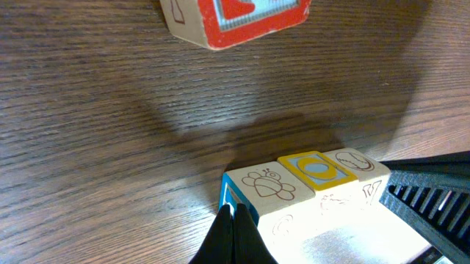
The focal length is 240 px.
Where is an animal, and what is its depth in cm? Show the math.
Pixel: (268, 186)
Opposite edges: (252, 171), (288, 199)
Span in pixels = √((288 - 252)² + (199 - 171)²) = 46 px
Real span ≈ 2.1 cm
Distance = focal length × real span / span in pixels = 240 × 2.1 / 46 = 11.0 cm
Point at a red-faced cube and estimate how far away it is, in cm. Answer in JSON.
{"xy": [217, 24], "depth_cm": 5.1}
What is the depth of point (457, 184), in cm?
12.3
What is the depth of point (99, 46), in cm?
6.9
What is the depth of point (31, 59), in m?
0.063
